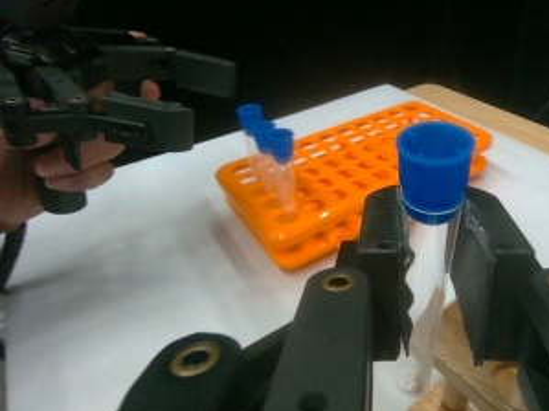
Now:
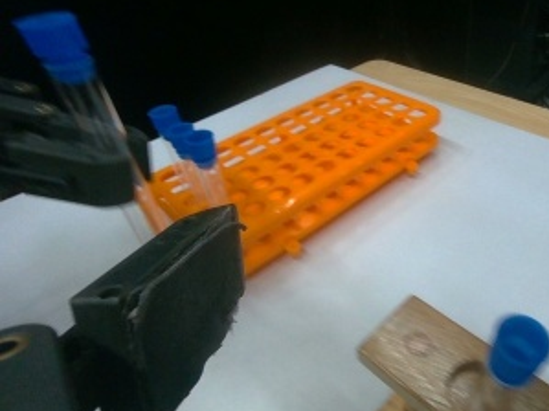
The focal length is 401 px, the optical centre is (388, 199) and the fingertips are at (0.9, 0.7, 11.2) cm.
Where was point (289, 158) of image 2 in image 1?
[346, 165]
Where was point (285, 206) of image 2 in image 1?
[340, 208]
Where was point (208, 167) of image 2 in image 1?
[283, 163]
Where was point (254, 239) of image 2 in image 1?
[309, 234]
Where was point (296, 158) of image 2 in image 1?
[353, 166]
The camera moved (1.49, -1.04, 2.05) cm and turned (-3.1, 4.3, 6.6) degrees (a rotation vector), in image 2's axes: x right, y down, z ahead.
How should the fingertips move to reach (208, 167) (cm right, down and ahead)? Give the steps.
In image 1: (283, 163)
Lens distortion: small
Without the rotation = (283, 163) rotated by (3.1, -4.3, -6.6) degrees = (245, 154)
Disparity in x = 245 - 208 = 37 px
Pixels from centre = 245 - 388 = -143 px
Depth = (focal length * move right - pixels from centre * move ahead) / disparity = (401 * 1.49 - (-143) * 2.05) / 37 = (597.49 - (-293.15)) / 37 = 890.64 / 37 = 24.1 cm
Right of the camera = (x - centre x) * depth / focal length = (208 - 388) * 24.1 / 401 = -10.8 cm
Down from the camera = (y - centre y) * depth / focal length = (167 - 199) * 24.1 / 401 = -1.9 cm
Offset = (right, down, depth) - fingertips = (-10.8, -1.9, 24.1) - (0.9, 0.7, 11.2) = (-11.7, -2.6, 12.9) cm
Is that point where the fingertips would close? no
